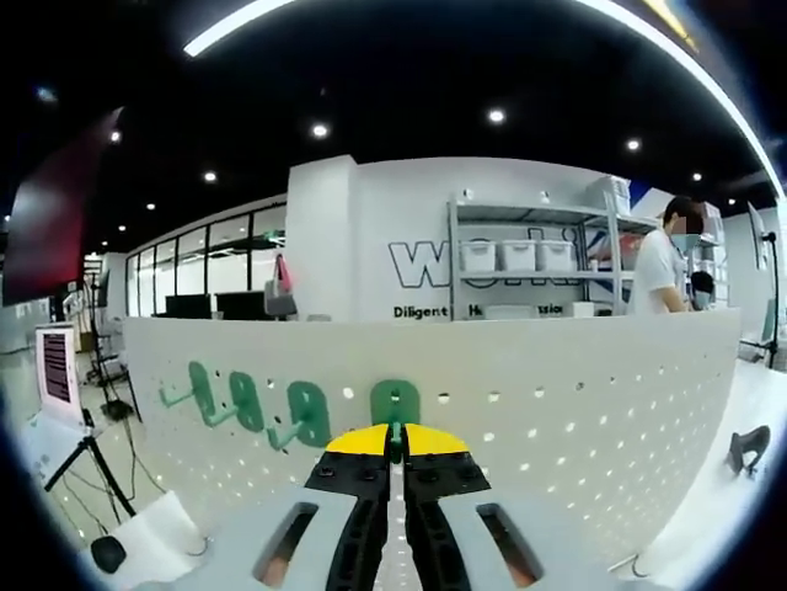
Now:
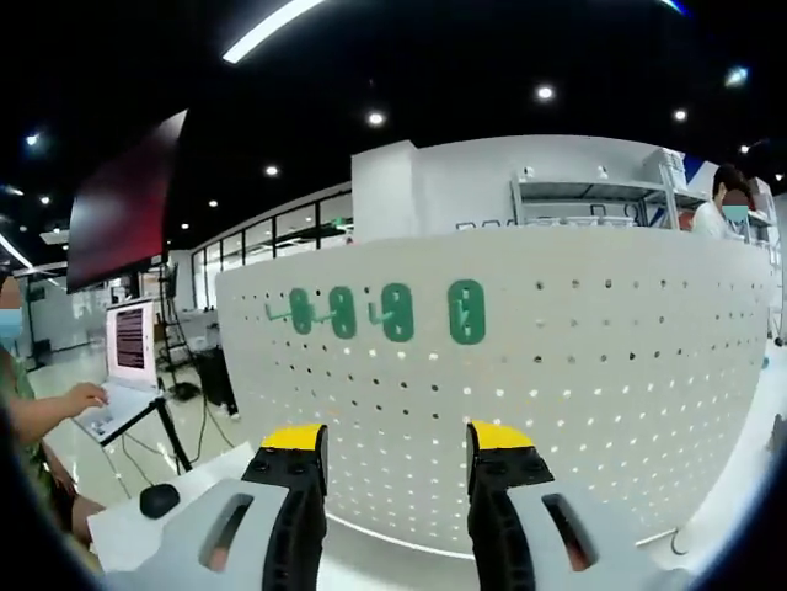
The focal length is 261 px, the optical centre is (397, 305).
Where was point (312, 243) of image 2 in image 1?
[244, 255]
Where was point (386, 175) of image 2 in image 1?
[323, 190]
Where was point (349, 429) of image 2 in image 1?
hidden
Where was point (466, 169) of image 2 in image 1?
[404, 188]
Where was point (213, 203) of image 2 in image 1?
[150, 206]
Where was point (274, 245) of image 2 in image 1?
[207, 254]
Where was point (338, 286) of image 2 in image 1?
[238, 371]
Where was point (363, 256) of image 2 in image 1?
[263, 340]
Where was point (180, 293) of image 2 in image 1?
[111, 302]
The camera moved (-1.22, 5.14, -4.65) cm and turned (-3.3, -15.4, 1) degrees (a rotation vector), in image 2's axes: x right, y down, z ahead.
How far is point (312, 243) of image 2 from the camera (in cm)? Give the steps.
Same point in image 1: (244, 255)
Lens distortion: too large to triangulate
Depth by eye: about 379.8 cm
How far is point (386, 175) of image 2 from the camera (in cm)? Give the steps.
Same point in image 1: (323, 190)
Lens distortion: too large to triangulate
Depth by eye: about 246.7 cm
